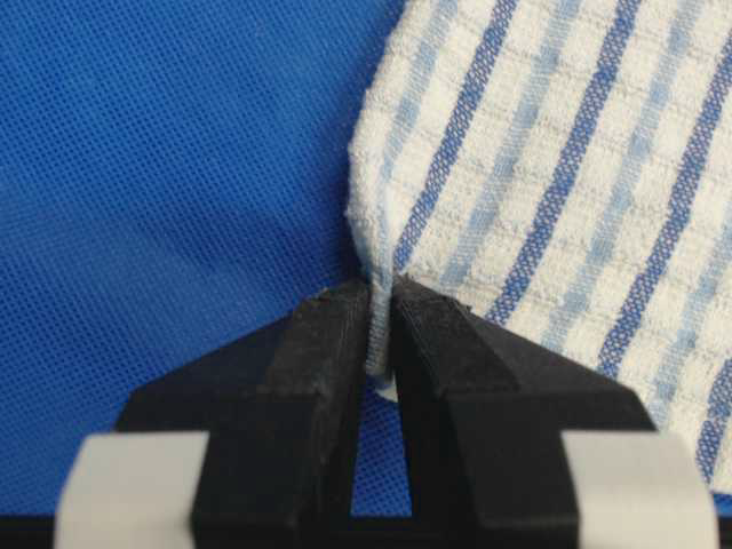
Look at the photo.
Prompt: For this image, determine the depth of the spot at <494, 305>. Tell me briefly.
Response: Approximately 17.3 centimetres.

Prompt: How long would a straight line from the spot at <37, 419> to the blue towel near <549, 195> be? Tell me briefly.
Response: Approximately 12.9 centimetres.

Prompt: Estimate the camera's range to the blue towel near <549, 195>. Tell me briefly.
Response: Somewhere near 17.5 centimetres.

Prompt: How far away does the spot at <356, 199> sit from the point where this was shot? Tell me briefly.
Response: About 16.8 centimetres from the camera.

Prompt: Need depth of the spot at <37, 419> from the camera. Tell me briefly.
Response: 16.0 centimetres, roughly.

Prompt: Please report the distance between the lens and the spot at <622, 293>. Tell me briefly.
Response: I'd say 17.5 centimetres.

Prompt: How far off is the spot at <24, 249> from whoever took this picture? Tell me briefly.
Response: 16.1 centimetres.

